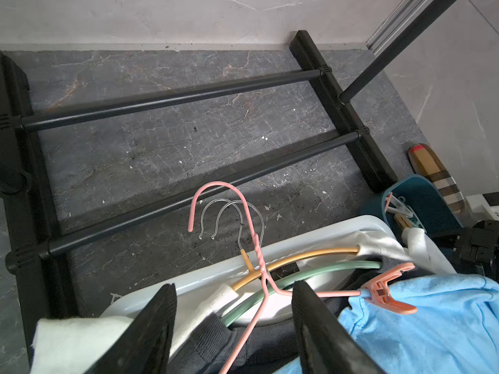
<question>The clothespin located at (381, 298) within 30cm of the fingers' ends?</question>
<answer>yep</answer>
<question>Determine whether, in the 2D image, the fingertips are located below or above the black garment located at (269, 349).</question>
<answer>above</answer>
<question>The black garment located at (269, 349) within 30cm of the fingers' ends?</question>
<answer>yep</answer>
